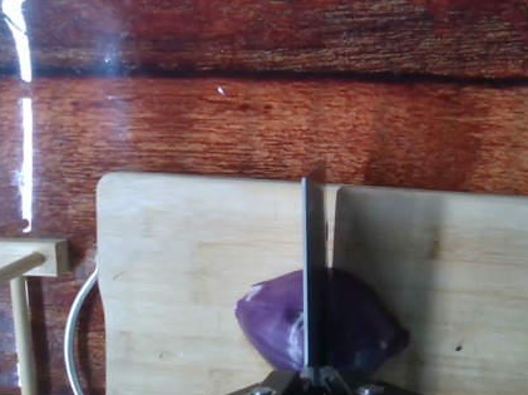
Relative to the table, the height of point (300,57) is 0 cm.
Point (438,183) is 0 cm above the table.
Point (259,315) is 5 cm above the table.
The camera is 35 cm above the table.
